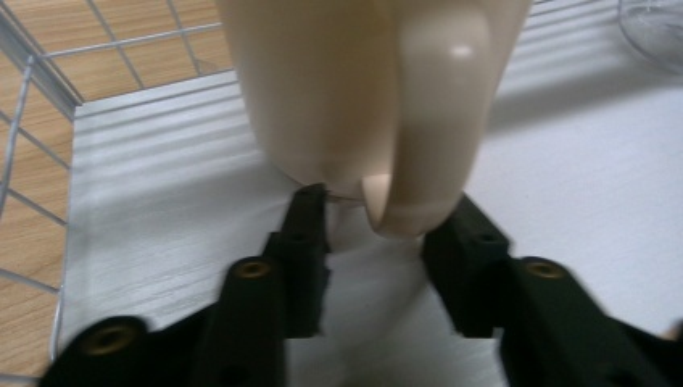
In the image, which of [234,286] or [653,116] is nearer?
[234,286]

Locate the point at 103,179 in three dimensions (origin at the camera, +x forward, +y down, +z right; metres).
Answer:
(0.127, -0.005, -0.087)

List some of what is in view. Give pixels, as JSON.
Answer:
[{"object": "cream mug", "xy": [355, 89]}]

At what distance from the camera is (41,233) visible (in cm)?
13.3

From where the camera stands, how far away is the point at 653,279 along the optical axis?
10.7 cm

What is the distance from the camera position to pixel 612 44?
0.531 ft

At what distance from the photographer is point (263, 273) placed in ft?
0.217

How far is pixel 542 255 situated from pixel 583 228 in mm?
19

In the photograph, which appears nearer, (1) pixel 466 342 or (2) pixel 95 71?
(1) pixel 466 342

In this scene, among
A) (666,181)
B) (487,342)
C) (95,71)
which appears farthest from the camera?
(95,71)

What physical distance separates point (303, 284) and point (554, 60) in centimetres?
15.6

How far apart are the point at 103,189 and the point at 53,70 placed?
0.197ft

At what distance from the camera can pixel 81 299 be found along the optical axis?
0.345ft

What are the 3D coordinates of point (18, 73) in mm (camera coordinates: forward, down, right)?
(180, -62, -167)

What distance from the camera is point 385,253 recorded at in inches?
4.42

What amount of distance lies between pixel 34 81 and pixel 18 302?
80 millimetres

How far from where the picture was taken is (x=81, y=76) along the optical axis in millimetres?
176

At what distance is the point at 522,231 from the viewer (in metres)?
0.115
